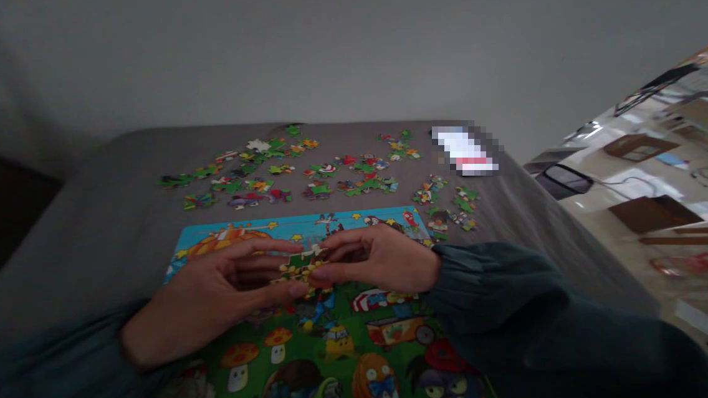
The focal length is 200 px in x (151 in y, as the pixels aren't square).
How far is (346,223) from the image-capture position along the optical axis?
0.883ft

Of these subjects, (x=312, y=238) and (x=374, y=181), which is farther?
(x=374, y=181)

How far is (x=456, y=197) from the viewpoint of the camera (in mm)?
317

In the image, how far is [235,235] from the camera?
244 millimetres

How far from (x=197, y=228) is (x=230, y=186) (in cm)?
8.2

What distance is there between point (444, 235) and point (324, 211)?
171mm

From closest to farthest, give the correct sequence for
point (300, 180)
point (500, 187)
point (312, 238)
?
point (312, 238)
point (300, 180)
point (500, 187)

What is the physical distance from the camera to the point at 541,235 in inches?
11.44

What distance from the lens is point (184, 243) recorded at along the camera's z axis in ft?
0.769

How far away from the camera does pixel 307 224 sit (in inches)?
10.34

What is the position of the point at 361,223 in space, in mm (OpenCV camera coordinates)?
(11, 45, 271)

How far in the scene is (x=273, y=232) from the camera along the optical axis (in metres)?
0.251

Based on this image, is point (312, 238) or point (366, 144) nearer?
point (312, 238)

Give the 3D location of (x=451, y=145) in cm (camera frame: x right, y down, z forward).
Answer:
(19.4, -14.3, 39.0)

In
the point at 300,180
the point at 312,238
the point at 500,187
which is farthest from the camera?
the point at 500,187

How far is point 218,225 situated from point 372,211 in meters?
0.197

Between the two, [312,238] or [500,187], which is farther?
[500,187]

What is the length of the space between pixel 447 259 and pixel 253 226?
0.222 metres

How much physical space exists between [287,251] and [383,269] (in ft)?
0.286

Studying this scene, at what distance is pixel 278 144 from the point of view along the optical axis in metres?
0.343

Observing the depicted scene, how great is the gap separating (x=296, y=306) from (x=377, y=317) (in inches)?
3.25

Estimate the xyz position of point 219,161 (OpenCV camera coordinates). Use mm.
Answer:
(-206, -77, 306)

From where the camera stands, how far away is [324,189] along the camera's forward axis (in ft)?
0.982
